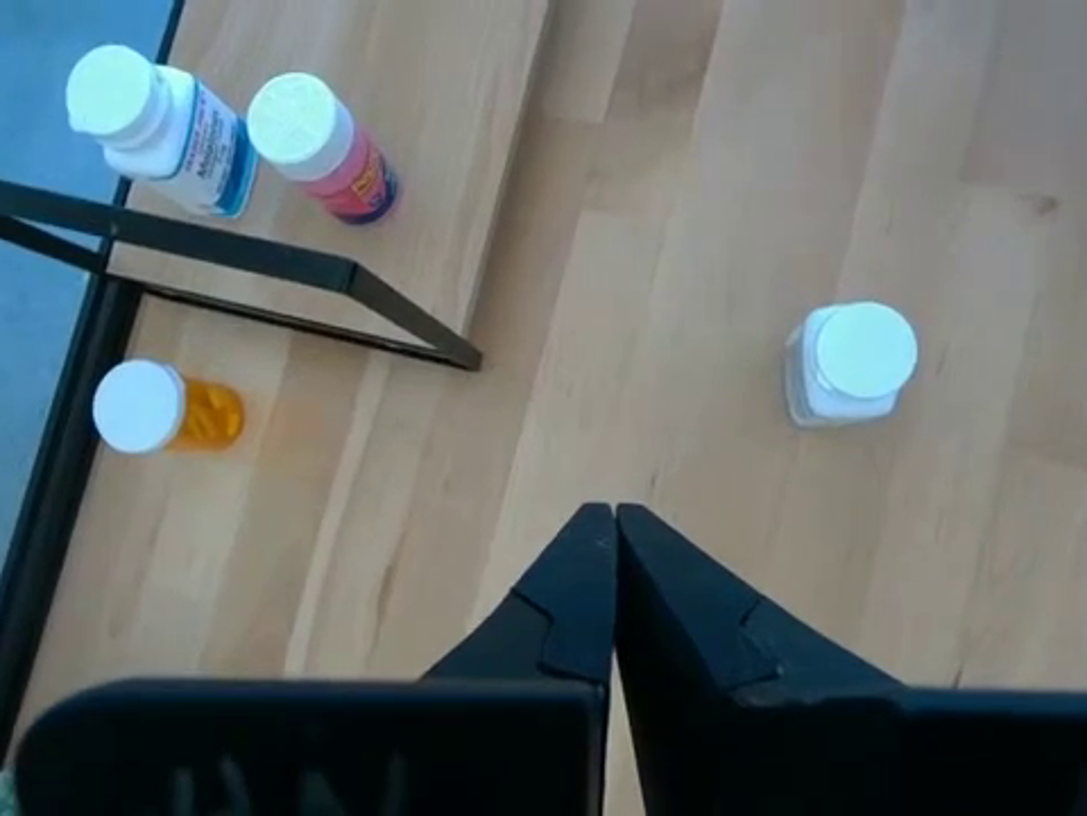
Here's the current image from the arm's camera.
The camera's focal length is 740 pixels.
Tell me the width of the white bottle at (159,121) in the real world. -> 0.051 metres.
At what distance from the camera does the white bottle at (159,121) appear? -> 0.304 metres.
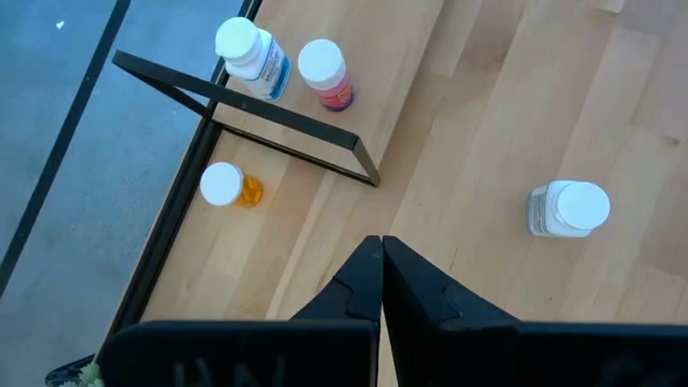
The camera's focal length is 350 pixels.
At what distance from the camera does the white bottle at (256,60) appear? -> 0.311 metres.
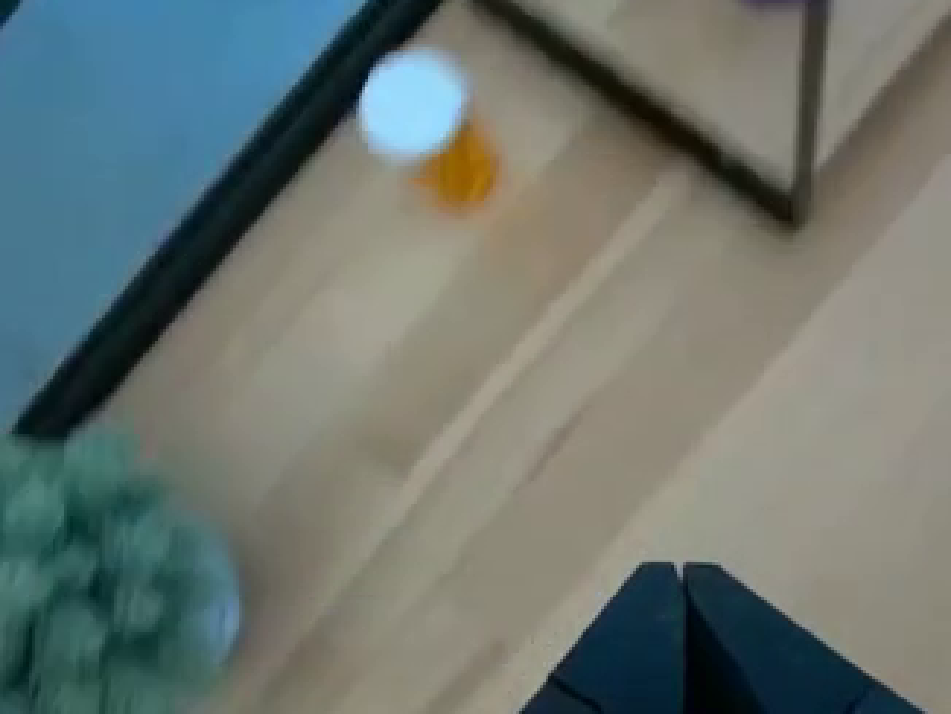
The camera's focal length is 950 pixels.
At what distance from the camera does the white cap appear? -> 0.389 metres.
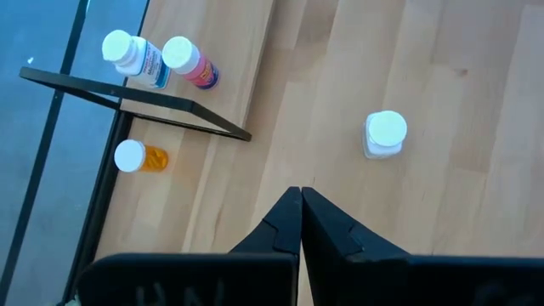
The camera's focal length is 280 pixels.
At what distance from the camera does the white bottle at (134,56) appear? -> 0.332 metres.
